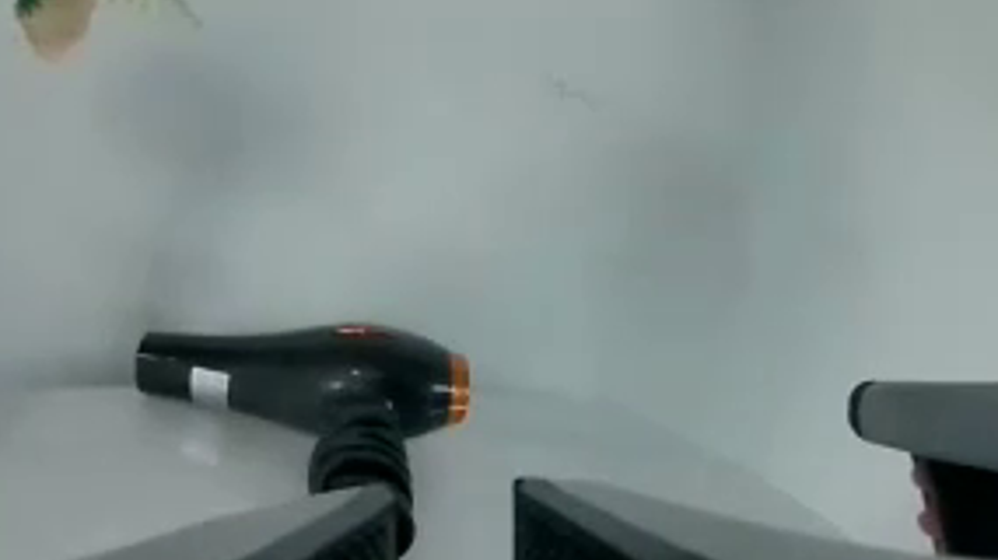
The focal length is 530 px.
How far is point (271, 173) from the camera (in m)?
0.504
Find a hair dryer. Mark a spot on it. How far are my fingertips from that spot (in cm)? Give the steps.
Where the fingertips would meet: pixel (470, 478), depth ≈ 11.0 cm
Hair dryer: pixel (327, 372), depth ≈ 35.0 cm
Forward = object depth - fingertip depth = 35.0 - 11.0 = 24.0 cm
Right of the fingertips ≈ -8.1 cm
Down from the fingertips ≈ 4.0 cm
Straight-line distance = sqrt(forward^2 + right^2 + down^2) = sqrt(24.0^2 + (-8.1)^2 + 4.0^2) = 25.6 cm
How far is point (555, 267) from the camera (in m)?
0.550
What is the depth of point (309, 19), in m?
0.478
